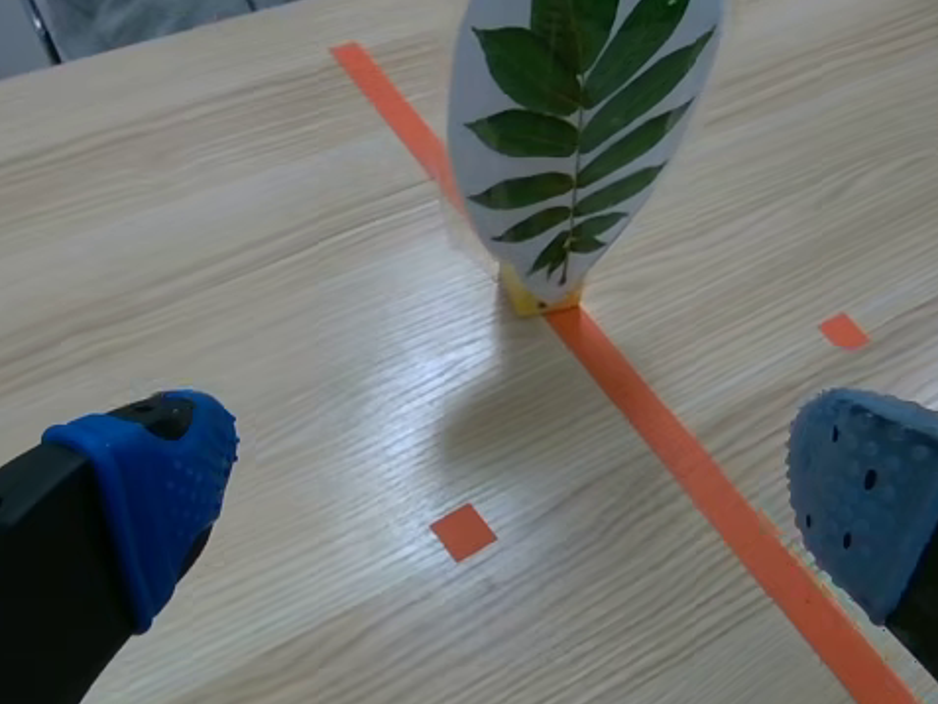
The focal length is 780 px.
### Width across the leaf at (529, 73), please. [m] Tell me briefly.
To grasp the leaf at (529, 73), the gripper must open about 0.019 m.

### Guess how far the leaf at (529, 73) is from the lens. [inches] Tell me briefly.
The range from the camera to the leaf at (529, 73) is 10.1 in.

